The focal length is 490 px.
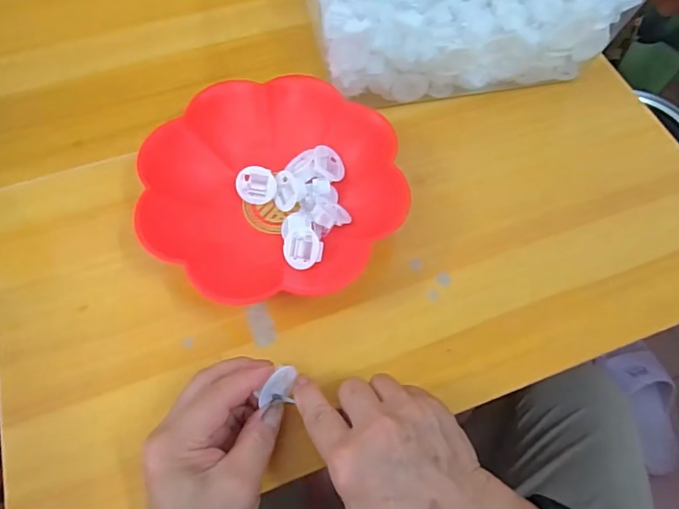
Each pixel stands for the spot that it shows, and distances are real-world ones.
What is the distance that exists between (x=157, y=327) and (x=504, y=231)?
282 mm

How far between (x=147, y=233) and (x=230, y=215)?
7.0cm

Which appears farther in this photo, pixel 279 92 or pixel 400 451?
pixel 279 92

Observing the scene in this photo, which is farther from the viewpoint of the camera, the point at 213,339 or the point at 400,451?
the point at 213,339

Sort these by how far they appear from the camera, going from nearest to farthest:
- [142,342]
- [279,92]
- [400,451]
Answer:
[400,451]
[142,342]
[279,92]

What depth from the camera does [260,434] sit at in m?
0.290

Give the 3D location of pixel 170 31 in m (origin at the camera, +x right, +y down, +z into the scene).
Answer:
(-0.174, -0.230, 0.496)

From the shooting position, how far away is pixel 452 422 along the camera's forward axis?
0.893 feet

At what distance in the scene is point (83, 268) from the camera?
0.372 m

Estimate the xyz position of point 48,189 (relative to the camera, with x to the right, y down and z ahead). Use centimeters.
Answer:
(-24.4, -5.5, 40.4)

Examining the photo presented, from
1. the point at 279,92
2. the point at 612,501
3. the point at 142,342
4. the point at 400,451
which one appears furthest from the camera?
the point at 612,501

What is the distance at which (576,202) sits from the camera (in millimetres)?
415

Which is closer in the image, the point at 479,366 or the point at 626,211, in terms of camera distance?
the point at 479,366

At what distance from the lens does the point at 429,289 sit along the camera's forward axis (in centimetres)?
37.7

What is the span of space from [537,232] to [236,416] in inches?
10.84

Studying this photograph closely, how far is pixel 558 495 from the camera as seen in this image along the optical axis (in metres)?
0.469

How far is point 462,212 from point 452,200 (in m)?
0.014

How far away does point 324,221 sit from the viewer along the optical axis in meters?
0.383

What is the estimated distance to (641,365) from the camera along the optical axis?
797 millimetres

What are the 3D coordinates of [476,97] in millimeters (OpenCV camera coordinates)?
(133, -152, 468)

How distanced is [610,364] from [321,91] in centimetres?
70.7

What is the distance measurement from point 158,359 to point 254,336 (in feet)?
0.225

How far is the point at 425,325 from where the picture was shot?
0.364m
